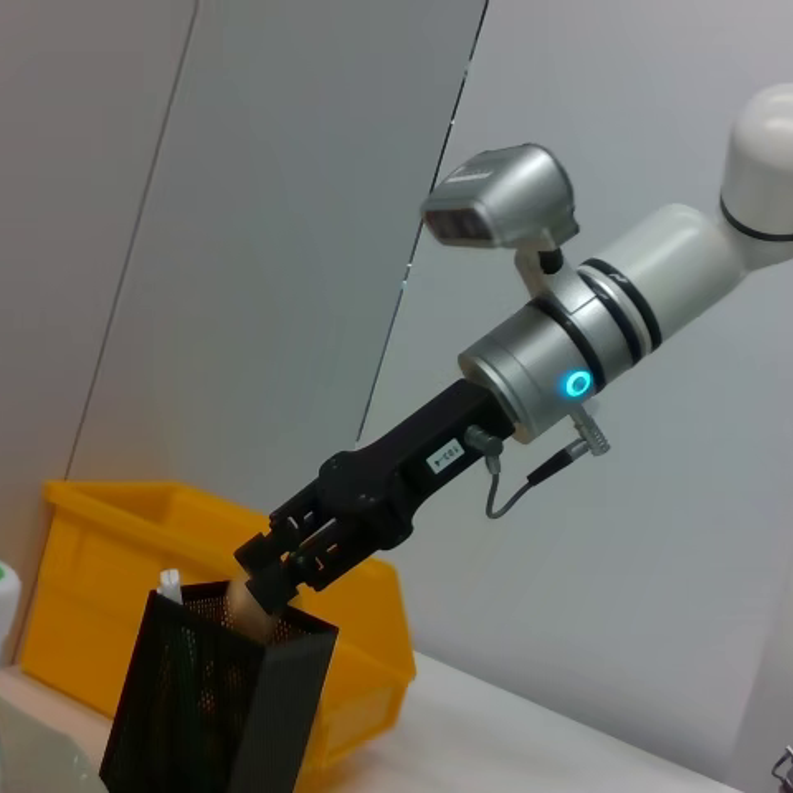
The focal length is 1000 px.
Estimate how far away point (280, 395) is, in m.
0.84
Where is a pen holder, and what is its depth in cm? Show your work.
Location: (217, 706)
Opposite edges: (128, 676), (309, 727)
Size in pixels = √((309 - 128)² + (727 - 676)²) = 188 px
True size ≈ 9.4 cm
Depth = focal length · true size / size in pixels = 1000 · 9.4 / 188 = 50.0 cm
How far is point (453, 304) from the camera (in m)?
0.97
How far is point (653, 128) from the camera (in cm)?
90.4
